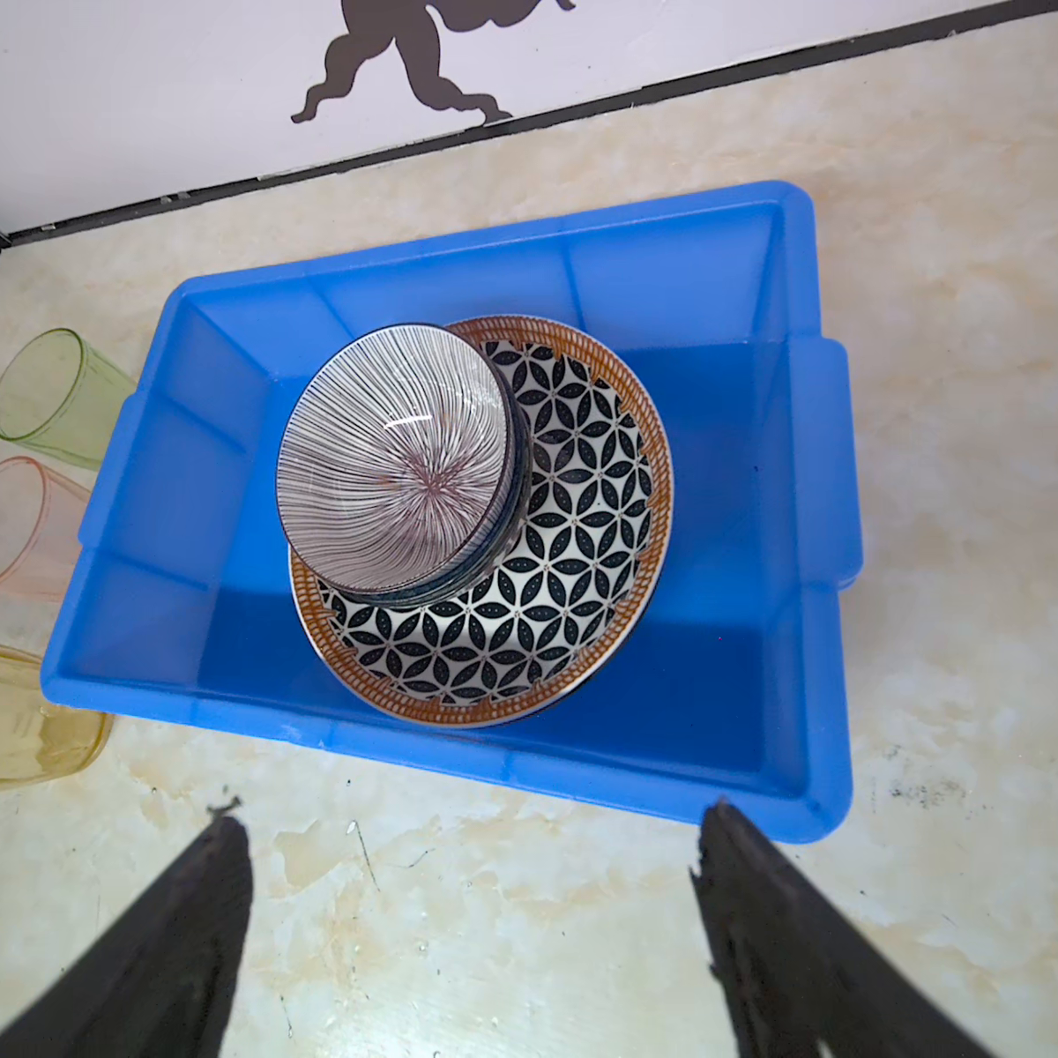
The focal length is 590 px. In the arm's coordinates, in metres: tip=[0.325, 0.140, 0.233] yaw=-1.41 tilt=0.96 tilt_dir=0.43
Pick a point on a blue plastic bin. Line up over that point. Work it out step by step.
Blue plastic bin: at (711, 714)
Going straight down, the gripper lands at: (625, 813)
Error right in the picture ≈ 0.045 m
Error up in the picture ≈ 0.039 m
Picture right, in the arm's axes = (cos(yaw), sin(yaw)) = (cos(-1.41), sin(-1.41)) = (0.160, -0.987)
Picture up, in the arm's axes = (-sin(yaw), cos(yaw)) = (0.987, 0.160)
Move = error right × picture right + error up × picture up = 0.045 × (0.160, -0.987) + 0.039 × (0.987, 0.160) = (0.046, -0.038) m
Goal = tip + move = (0.325, 0.140) + (0.046, -0.038) = (0.371, 0.102) m
Distance to move = √(0.046² + (-0.038)²) = 0.060 m
Lined up to begin with (within 0.02 m)? 0.060 ≥ 0.02, so no
